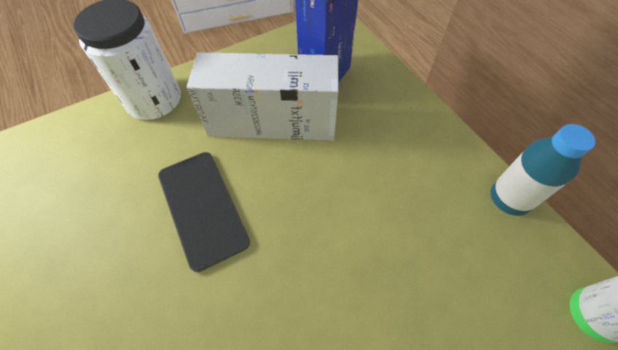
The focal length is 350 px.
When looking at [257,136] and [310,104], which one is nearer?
[310,104]

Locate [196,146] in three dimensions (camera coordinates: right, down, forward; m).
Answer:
(-0.153, -0.038, 0.470)

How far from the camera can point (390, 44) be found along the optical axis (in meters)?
1.761

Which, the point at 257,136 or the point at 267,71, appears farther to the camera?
the point at 257,136

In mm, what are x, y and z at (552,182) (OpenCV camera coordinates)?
(242, 8, 345)

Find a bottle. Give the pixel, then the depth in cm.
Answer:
(541, 170), 34.3 cm

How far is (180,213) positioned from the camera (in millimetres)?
412

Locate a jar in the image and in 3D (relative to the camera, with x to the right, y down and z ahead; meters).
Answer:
(128, 57), at (-0.208, -0.136, 0.400)

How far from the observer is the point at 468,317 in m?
0.358

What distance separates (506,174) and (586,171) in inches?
18.43

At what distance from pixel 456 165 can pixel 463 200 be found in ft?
0.162

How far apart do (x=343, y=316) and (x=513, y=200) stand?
23.1cm

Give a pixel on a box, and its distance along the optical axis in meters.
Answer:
(265,95), 0.402 meters

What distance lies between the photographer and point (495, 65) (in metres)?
0.793

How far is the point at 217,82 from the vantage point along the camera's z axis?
400 mm

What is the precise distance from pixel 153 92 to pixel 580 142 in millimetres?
479

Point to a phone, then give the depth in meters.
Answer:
(202, 211), 0.412 meters

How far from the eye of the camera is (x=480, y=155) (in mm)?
458

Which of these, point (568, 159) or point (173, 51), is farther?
point (173, 51)

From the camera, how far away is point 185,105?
1.666 feet

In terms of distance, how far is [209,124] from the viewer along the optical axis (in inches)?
17.87
